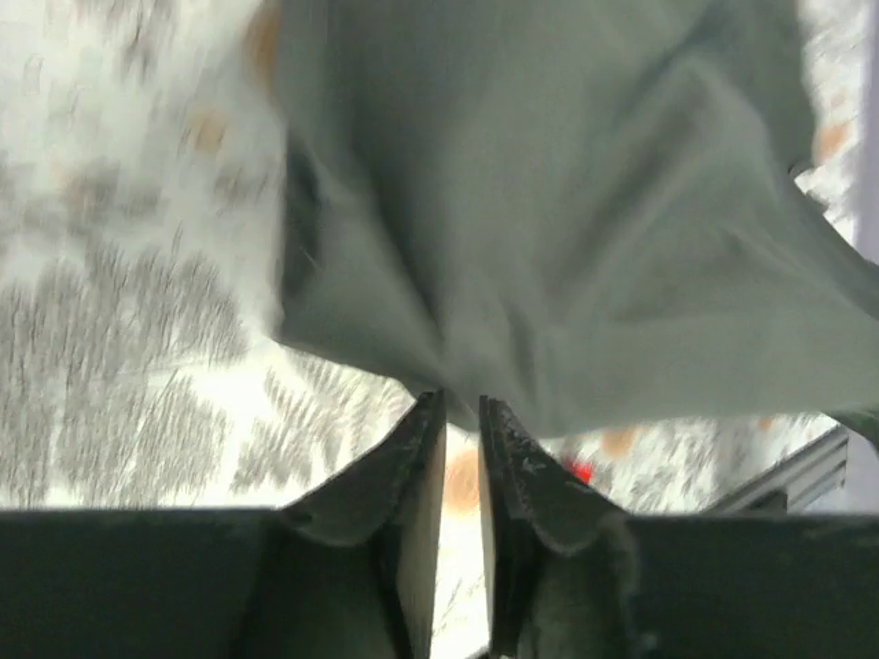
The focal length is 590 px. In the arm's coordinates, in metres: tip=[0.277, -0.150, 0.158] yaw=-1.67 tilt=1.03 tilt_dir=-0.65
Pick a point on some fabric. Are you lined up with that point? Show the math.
Fabric: pixel (563, 253)
Where the gripper would land, going straight down: (252, 364)
Gap right in the picture ≈ 0.164 m
Gap up in the picture ≈ 0.056 m
Picture right, in the arm's axes = (cos(yaw), sin(yaw)) = (cos(-1.67), sin(-1.67)) = (-0.099, -0.995)
Picture up, in the arm's axes = (-sin(yaw), cos(yaw)) = (0.995, -0.099)
Move = gap right · picture right + gap up · picture up = 0.164 · (-0.099, -0.995) + 0.056 · (0.995, -0.099) = (0.039, -0.169) m
Target = tip + move = (0.277, -0.150) + (0.039, -0.169) = (0.316, -0.319) m
Length of the move = √(0.039² + (-0.169)²) = 0.173 m
Lined up (within 0.02 m)? 0.173 ≥ 0.02, so no
